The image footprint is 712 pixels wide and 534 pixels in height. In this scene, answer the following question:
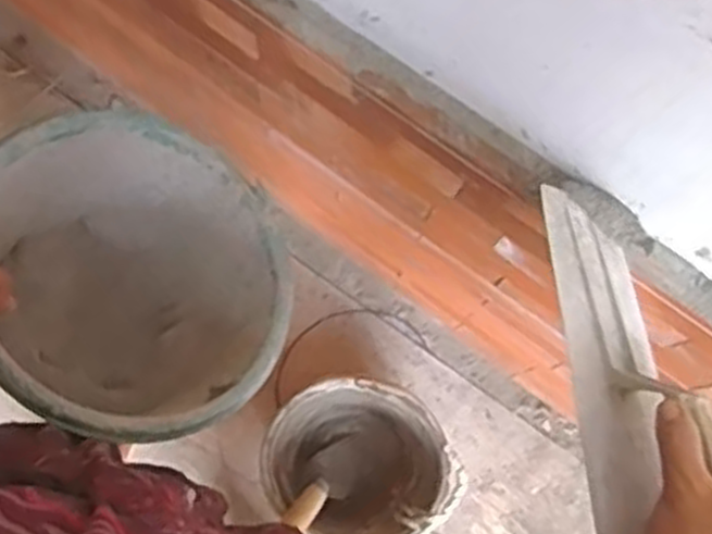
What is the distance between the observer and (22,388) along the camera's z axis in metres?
0.59

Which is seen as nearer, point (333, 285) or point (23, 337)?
point (23, 337)

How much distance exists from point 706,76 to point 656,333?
0.35 metres

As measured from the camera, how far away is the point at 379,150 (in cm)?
86.1

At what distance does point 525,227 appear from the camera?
0.80 metres

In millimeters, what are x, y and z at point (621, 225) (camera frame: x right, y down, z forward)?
(204, -33, 673)

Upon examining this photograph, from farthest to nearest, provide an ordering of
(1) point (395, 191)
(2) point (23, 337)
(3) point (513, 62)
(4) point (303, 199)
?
(4) point (303, 199)
(1) point (395, 191)
(2) point (23, 337)
(3) point (513, 62)

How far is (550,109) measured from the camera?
61.6 cm

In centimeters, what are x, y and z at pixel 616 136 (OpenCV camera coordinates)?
(17.6, -8.9, 58.5)

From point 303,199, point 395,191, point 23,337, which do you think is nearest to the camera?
point 23,337

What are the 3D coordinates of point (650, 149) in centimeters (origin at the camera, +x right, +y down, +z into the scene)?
(19.5, -7.8, 57.7)

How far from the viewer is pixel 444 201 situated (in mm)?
857

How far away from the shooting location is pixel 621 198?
66.6cm

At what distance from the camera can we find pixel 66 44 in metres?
1.52

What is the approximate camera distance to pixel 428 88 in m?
0.70

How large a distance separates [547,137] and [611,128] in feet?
0.28

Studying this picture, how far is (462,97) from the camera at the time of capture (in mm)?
691

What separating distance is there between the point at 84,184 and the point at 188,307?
0.15m

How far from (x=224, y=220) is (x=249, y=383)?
0.17 meters

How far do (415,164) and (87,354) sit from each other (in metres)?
0.34

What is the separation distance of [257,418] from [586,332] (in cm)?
87.1

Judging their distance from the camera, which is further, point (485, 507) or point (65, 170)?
point (485, 507)
